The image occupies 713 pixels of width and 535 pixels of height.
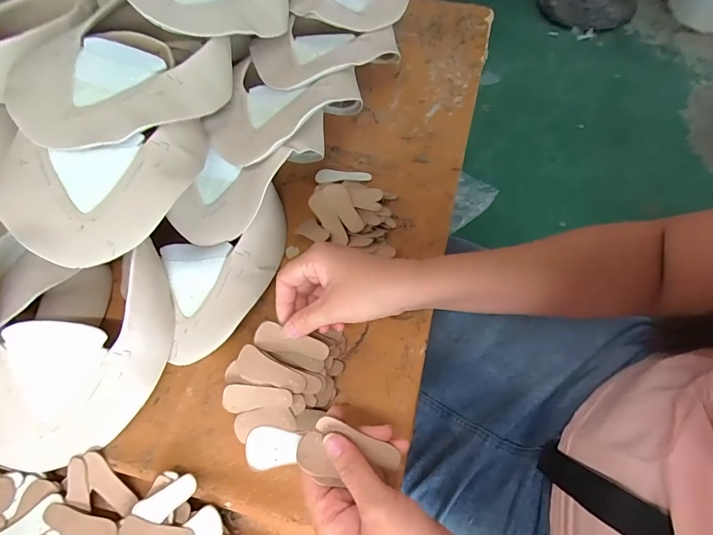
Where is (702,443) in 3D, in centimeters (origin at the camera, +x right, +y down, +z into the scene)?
(21.8, 11.0, 24.5)

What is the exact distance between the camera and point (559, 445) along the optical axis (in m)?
0.325

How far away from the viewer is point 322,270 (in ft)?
0.969

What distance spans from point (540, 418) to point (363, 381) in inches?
7.86

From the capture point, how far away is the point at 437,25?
21.57 inches

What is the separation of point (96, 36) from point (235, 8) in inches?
4.83

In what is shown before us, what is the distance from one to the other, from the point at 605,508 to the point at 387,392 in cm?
16.2

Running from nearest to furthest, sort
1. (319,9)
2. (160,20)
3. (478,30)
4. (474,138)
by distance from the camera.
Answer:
1. (160,20)
2. (319,9)
3. (478,30)
4. (474,138)

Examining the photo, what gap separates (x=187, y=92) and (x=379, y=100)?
24.3 cm

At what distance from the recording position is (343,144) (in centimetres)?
45.8

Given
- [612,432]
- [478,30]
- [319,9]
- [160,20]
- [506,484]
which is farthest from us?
[478,30]

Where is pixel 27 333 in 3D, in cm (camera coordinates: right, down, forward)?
(-25.3, 5.1, 30.0)

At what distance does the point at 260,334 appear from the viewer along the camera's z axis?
317 millimetres

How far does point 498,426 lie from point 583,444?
0.325 ft

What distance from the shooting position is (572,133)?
1362 millimetres

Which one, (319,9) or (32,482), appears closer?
(32,482)

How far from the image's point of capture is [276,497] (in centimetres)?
29.7

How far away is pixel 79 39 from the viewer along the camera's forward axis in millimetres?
325

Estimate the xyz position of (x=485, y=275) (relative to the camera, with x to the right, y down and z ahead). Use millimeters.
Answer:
(99, 6, 299)

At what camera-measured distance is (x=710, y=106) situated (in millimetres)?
1354

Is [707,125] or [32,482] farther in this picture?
[707,125]

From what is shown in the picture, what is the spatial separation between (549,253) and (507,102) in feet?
4.519

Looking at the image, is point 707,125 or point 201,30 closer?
point 201,30
